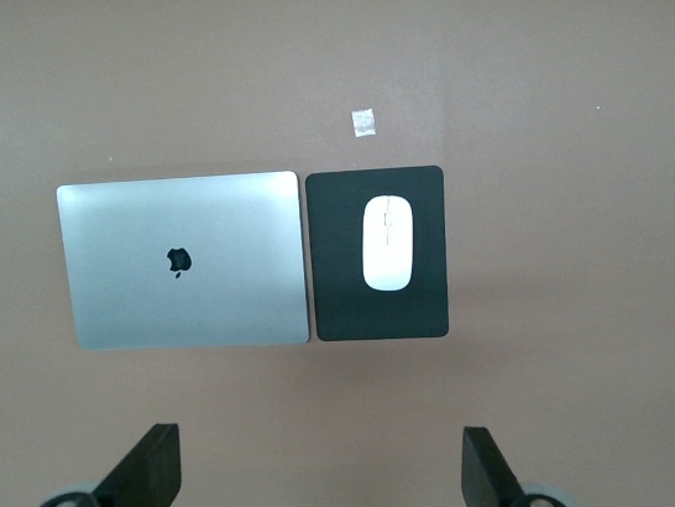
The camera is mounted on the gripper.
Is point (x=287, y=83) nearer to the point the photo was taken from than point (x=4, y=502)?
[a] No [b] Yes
b
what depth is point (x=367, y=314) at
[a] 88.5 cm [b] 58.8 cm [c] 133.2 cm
b
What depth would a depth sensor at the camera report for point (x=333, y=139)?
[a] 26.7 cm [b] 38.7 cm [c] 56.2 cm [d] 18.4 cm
c
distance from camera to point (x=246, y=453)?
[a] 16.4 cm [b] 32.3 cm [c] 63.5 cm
c
